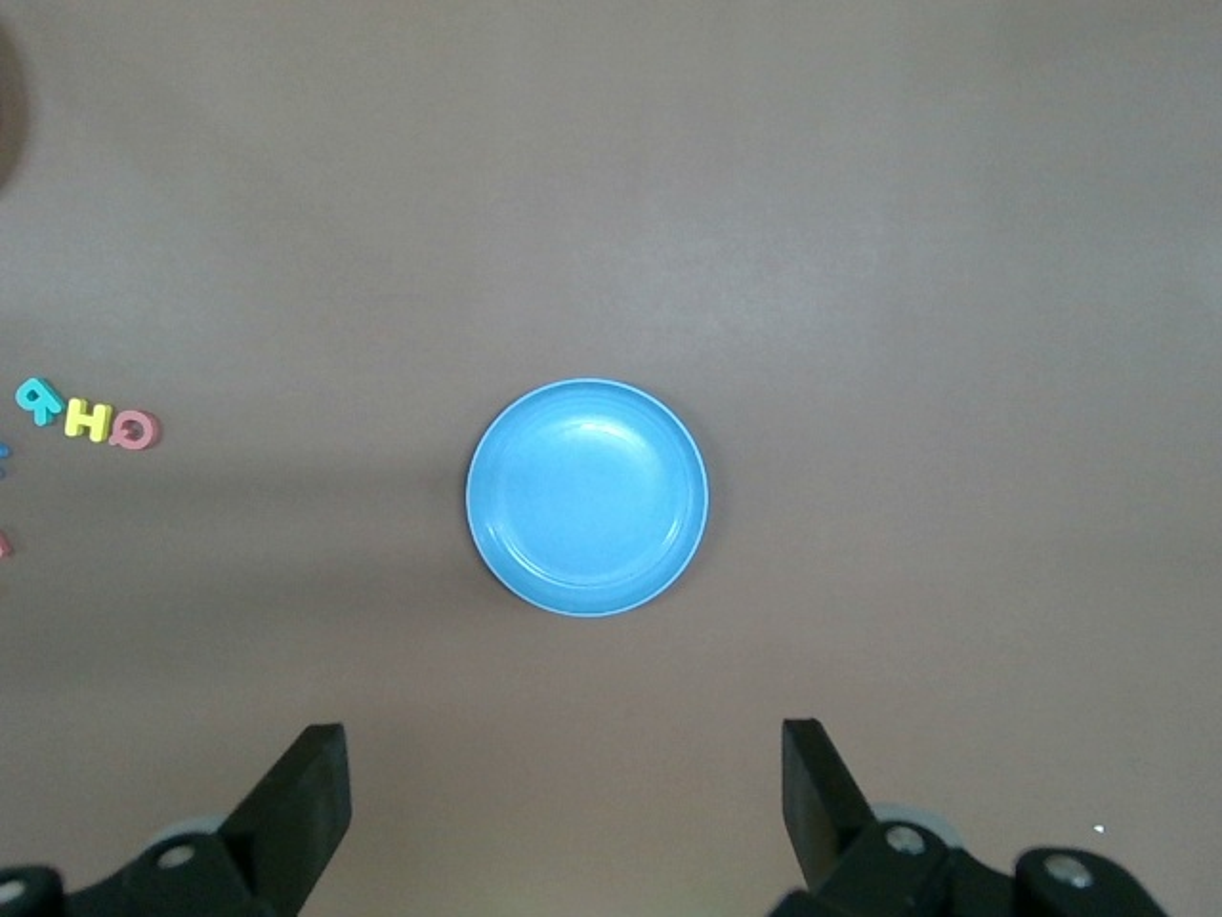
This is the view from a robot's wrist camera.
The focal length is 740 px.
object width the blue plate ... 19.8 centimeters
depth at the blue plate ... 62.2 centimeters
